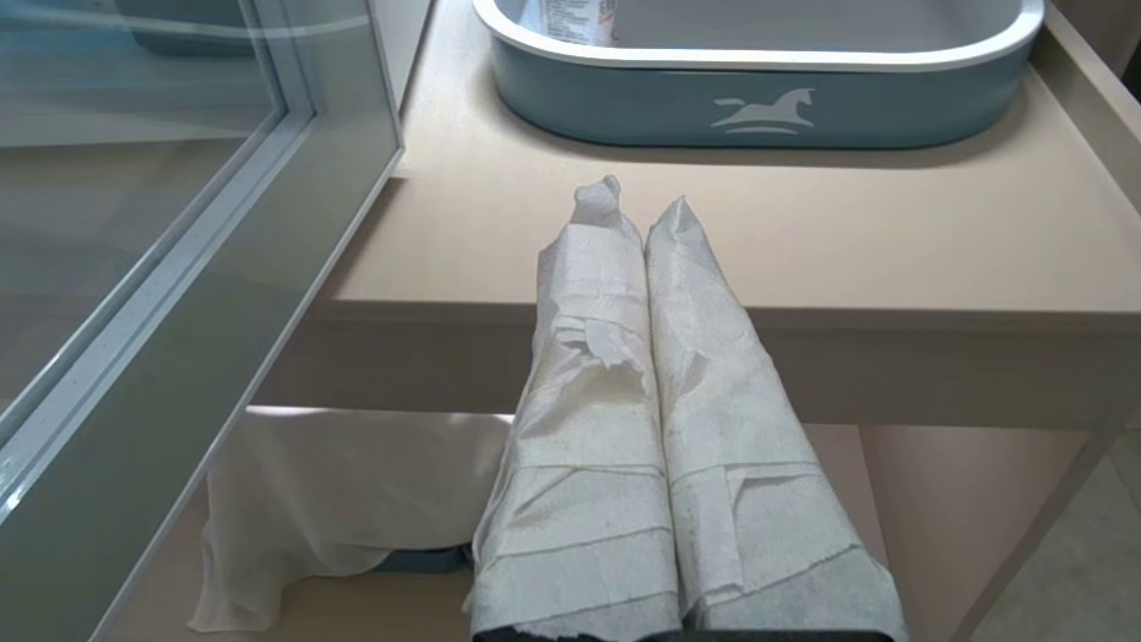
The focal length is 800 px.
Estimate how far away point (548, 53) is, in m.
0.452
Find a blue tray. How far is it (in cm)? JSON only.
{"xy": [766, 94], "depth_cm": 44.3}
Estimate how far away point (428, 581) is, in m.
0.803
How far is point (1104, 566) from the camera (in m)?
1.210
